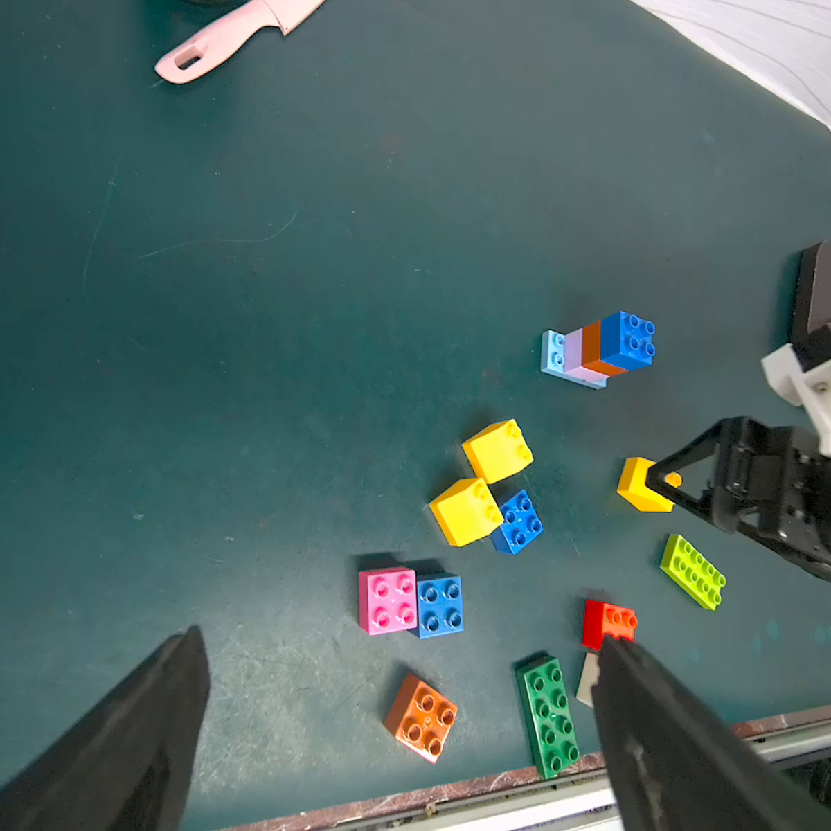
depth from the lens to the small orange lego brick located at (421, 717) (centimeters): 28
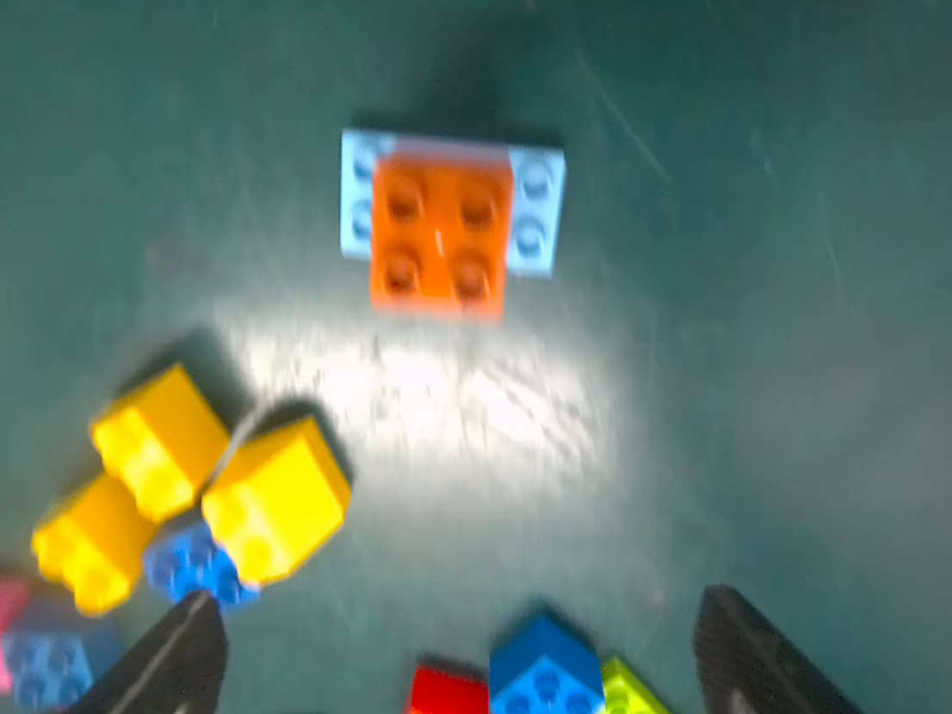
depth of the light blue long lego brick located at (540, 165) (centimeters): 17
